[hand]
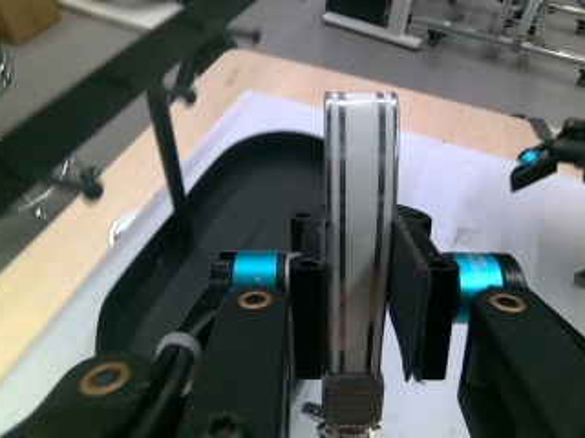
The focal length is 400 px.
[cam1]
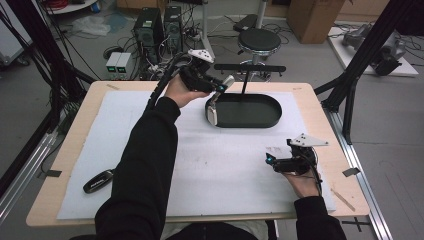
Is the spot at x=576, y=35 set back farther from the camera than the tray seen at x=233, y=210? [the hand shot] Yes
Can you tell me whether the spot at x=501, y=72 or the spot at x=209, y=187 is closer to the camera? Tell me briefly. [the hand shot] I'd say the spot at x=209, y=187.
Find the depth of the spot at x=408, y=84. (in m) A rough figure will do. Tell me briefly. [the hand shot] 1.7 m from the camera.
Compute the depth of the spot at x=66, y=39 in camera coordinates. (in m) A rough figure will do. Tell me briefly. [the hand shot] About 1.8 m.
